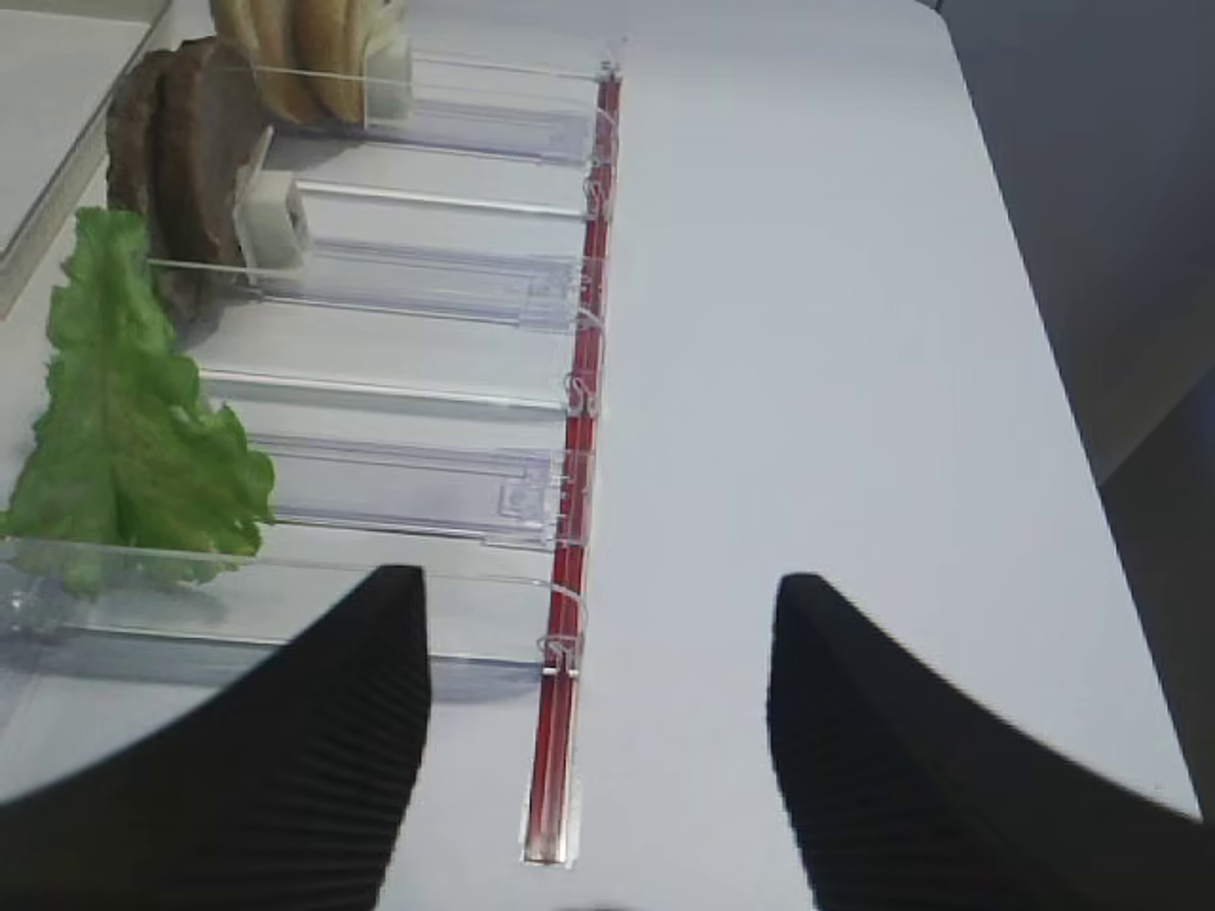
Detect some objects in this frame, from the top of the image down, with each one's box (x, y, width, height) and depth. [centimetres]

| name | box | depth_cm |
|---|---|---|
| bread bun slice | [211, 0, 114, 123] | 38.9 |
| bread bun slice | [294, 0, 72, 123] | 39.6 |
| brown burger patty | [154, 38, 114, 230] | 32.7 |
| brown burger patty | [106, 51, 101, 277] | 30.3 |
| green lettuce leaf | [0, 209, 275, 347] | 26.7 |

